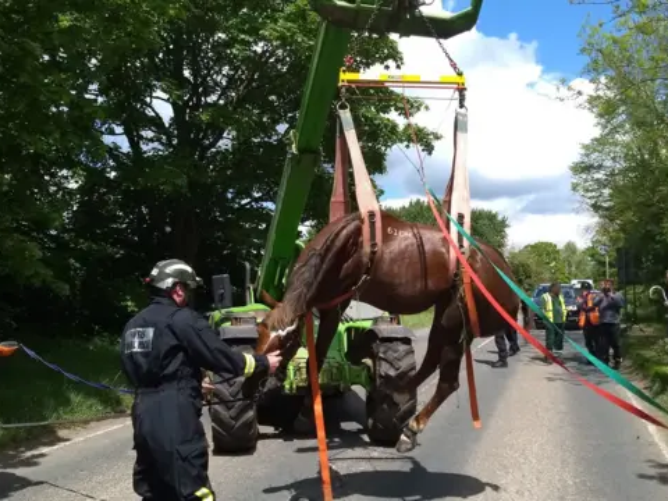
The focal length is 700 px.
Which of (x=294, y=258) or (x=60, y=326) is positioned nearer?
(x=294, y=258)

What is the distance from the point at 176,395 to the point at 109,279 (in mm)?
15622

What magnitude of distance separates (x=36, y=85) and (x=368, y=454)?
5462 mm

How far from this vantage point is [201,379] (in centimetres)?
425

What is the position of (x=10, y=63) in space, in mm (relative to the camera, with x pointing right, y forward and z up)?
(-3610, 7867, 2090)

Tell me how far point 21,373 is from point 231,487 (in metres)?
7.11

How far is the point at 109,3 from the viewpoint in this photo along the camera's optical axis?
9.64 m

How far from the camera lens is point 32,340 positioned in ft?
50.5

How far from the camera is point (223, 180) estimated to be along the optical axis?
1911cm

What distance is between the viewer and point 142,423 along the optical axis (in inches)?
156

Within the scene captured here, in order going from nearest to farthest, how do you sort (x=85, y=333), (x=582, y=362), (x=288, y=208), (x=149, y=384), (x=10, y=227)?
(x=149, y=384)
(x=288, y=208)
(x=10, y=227)
(x=582, y=362)
(x=85, y=333)

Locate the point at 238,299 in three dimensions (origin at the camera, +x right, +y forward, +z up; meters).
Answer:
(-2.90, 21.28, -1.51)

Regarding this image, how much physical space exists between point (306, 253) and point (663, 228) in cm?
2013

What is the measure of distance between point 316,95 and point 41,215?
4.83 m

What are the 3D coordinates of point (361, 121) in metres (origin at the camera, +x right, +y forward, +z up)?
(0.70, 17.78, 3.30)

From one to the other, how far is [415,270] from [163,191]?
1566 centimetres

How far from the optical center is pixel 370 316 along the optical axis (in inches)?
395

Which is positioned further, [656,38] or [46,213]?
[656,38]

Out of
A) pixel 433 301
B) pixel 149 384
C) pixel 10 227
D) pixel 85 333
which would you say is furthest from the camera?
pixel 85 333

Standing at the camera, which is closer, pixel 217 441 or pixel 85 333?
pixel 217 441

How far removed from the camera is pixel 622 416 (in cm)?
898

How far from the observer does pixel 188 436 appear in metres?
3.96

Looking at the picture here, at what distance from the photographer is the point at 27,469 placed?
7078 mm
